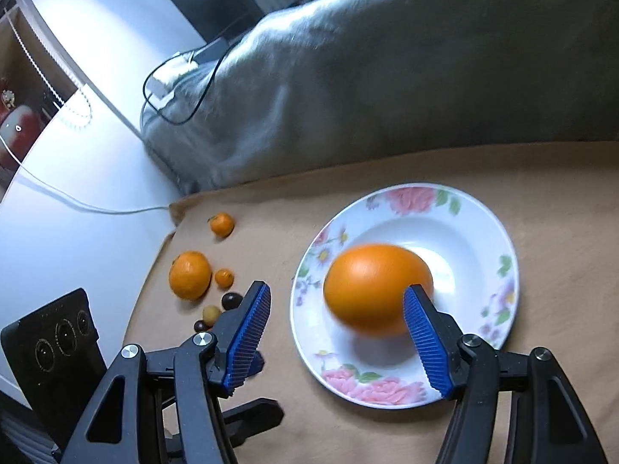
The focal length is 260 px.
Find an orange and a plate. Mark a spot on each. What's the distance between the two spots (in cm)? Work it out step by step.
Orange: pixel (370, 285), depth: about 14.7 cm
Plate: pixel (509, 258), depth: about 14.5 cm
Offset across the image: about 9.6 cm
Depth offset = 14.7 - 14.5 = 0.2 cm
Straight-line distance = sqrt(offset across the image^2 + depth offset^2) = sqrt(9.6^2 + 0.2^2) = 9.6 cm
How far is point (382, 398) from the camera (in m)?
0.139
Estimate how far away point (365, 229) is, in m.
0.237
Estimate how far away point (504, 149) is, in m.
0.209
